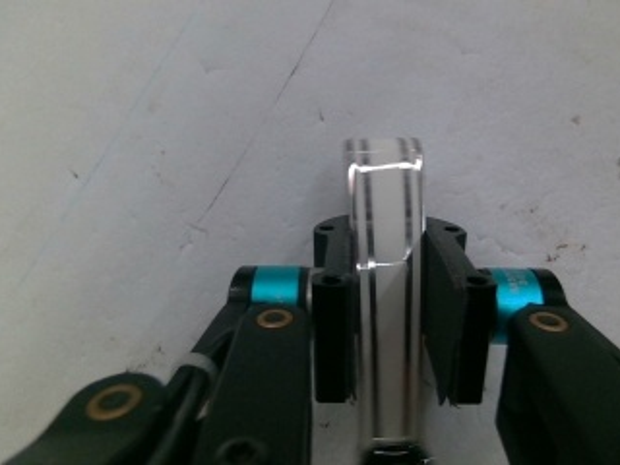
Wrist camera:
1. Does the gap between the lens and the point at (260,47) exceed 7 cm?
yes
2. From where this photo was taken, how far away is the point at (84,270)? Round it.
12 cm
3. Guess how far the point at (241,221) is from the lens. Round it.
12 cm
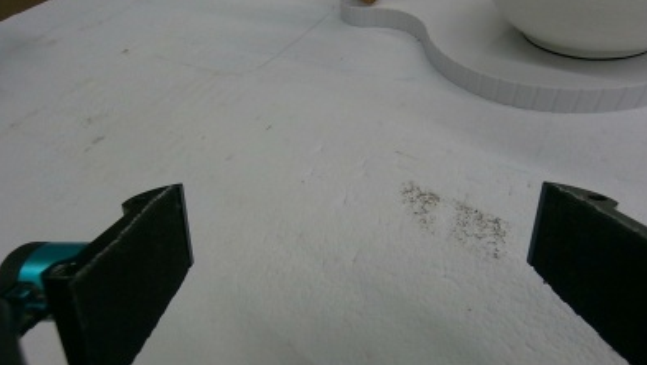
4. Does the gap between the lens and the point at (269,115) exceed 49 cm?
no
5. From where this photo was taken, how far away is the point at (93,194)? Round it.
21 cm
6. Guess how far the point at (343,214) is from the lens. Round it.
17 cm
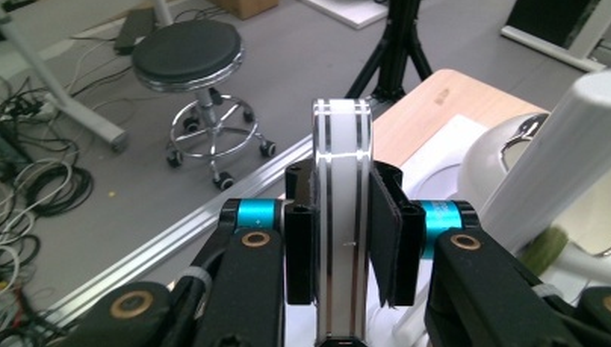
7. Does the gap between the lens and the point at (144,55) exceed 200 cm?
no
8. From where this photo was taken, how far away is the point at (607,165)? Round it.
8 cm
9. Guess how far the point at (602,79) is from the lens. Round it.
7 cm
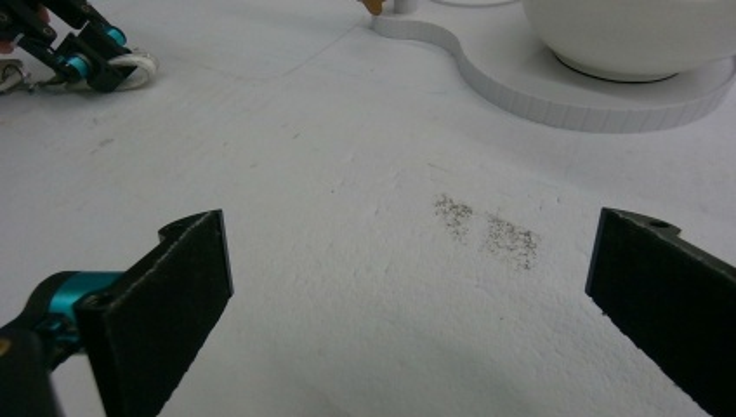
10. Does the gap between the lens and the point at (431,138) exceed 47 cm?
no
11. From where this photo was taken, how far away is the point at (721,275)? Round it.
6 cm
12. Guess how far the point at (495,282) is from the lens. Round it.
15 cm
